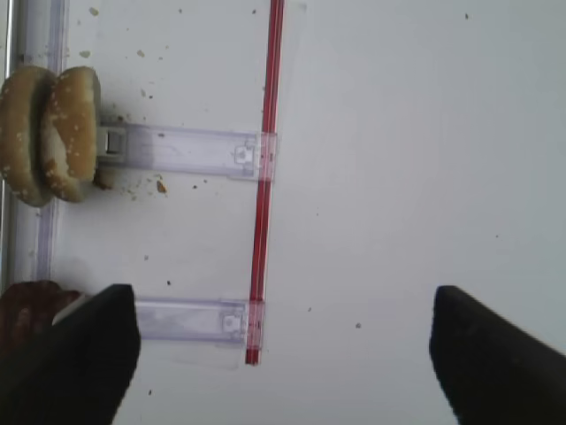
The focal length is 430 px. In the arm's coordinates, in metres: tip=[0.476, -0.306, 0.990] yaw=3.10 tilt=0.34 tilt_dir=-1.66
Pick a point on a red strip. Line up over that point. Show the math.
Red strip: at (276, 17)
Spot straight below the gripper: (277, 227)
Error right in the picture ≈ -0.002 m
Error up in the picture ≈ 0.165 m
Picture right, in the arm's axes = (cos(yaw), sin(yaw)) = (cos(3.10), sin(3.10)) = (-0.999, 0.042)
Picture up, in the arm's axes = (-sin(yaw), cos(yaw)) = (-0.042, -0.999)
Move = error right × picture right + error up × picture up = -0.002 × (-0.999, 0.042) + 0.165 × (-0.042, -0.999) = (-0.005, -0.165) m
Target = tip + move = (0.476, -0.306) + (-0.005, -0.165) = (0.471, -0.471) m
Distance to move = √((-0.005)² + (-0.165)²) = 0.165 m
Lined up already (within 0.02 m)? 0.165 ≥ 0.02, so no
